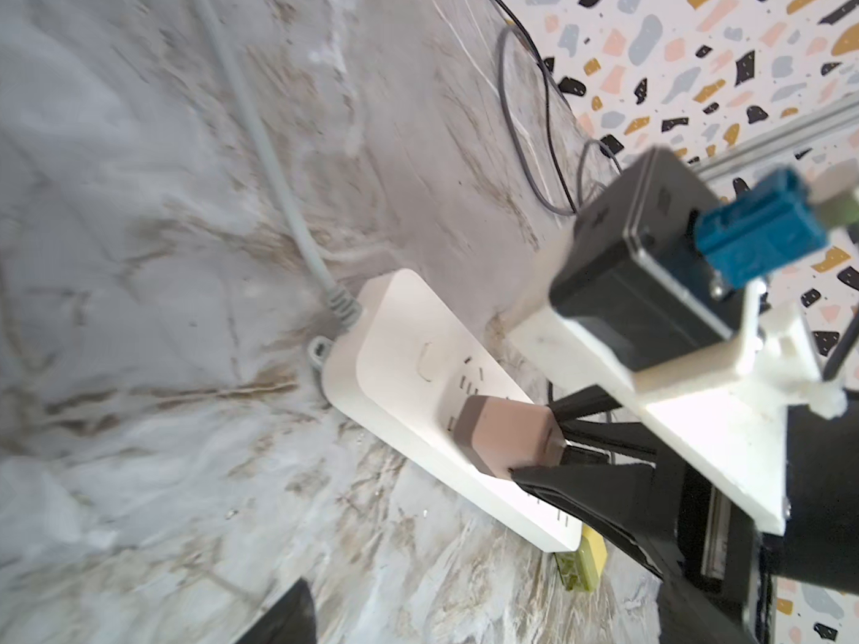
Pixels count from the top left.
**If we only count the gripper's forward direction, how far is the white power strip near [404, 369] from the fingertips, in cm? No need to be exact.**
11

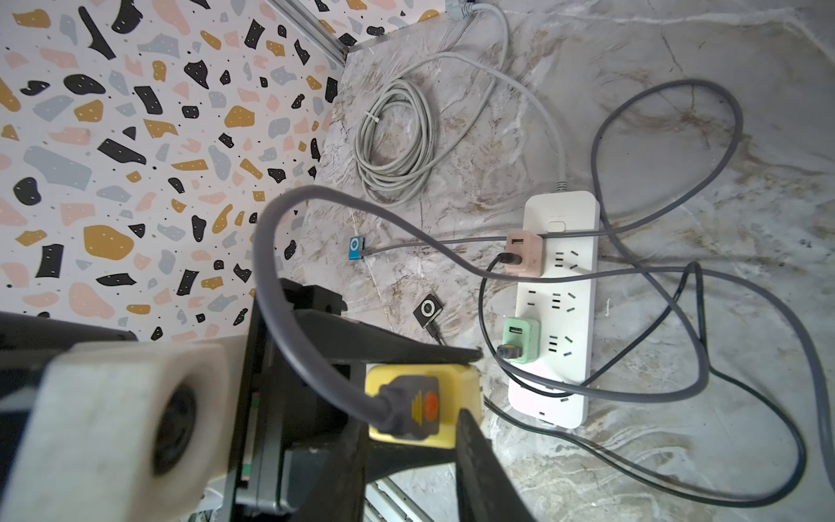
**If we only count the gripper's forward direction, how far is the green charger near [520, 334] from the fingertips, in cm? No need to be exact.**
16

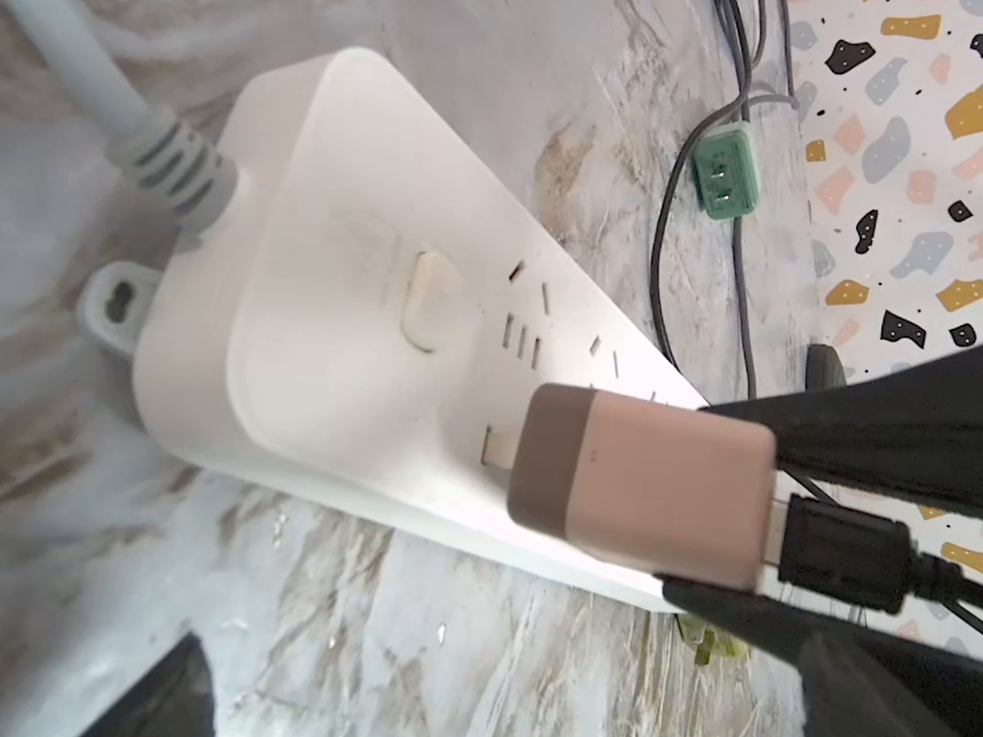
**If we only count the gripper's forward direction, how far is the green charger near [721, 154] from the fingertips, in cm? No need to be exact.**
28

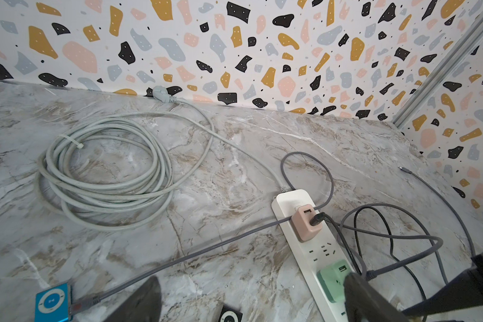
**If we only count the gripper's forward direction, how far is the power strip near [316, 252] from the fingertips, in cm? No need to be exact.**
17

